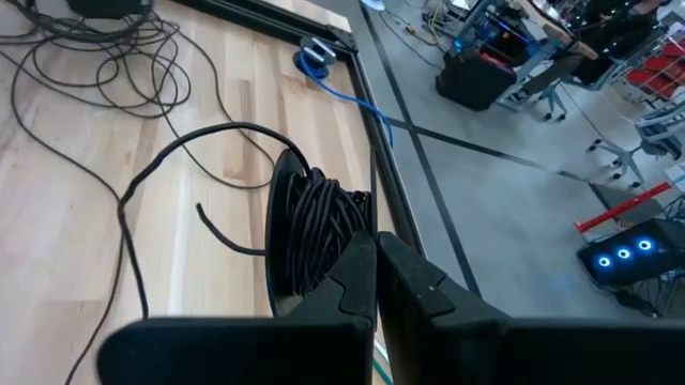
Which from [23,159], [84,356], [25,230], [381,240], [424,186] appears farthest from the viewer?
[424,186]

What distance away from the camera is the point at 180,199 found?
1.144ft

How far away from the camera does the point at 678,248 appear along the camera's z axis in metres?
1.901

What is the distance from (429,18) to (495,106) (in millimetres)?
1127

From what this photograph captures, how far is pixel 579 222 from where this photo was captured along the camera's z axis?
2561 mm

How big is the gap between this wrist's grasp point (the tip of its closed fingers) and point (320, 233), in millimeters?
24

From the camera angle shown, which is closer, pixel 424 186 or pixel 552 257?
pixel 424 186

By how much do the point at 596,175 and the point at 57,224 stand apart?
402.7 centimetres

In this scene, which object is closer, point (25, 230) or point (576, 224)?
point (25, 230)

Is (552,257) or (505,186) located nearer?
(552,257)

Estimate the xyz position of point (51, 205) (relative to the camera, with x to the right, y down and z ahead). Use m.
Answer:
(-0.245, 0.014, 0.289)

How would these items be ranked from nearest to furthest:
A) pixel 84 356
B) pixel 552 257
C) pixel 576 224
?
pixel 84 356 < pixel 552 257 < pixel 576 224

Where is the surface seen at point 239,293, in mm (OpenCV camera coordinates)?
(-96, 97, 323)

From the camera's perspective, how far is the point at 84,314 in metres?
0.259

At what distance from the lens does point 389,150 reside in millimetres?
539

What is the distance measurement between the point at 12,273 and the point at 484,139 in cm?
272.8

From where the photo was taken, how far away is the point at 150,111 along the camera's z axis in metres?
0.391

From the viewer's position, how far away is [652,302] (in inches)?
90.41

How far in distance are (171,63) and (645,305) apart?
3.010 m

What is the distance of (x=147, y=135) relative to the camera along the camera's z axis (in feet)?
1.217

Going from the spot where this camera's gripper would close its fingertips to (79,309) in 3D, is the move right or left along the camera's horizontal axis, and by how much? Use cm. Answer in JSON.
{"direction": "left", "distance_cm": 20.9}

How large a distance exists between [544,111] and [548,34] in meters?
1.227

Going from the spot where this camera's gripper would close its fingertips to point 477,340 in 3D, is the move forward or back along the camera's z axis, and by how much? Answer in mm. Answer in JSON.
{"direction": "back", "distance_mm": 66}

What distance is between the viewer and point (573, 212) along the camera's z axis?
2.619 metres

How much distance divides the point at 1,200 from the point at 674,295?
3.497m

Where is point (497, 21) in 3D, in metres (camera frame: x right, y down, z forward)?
(1.280, -1.380, 2.810)

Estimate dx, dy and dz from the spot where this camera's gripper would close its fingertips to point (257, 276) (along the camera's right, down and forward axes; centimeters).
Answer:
(-9.4, 6.7, 23.2)
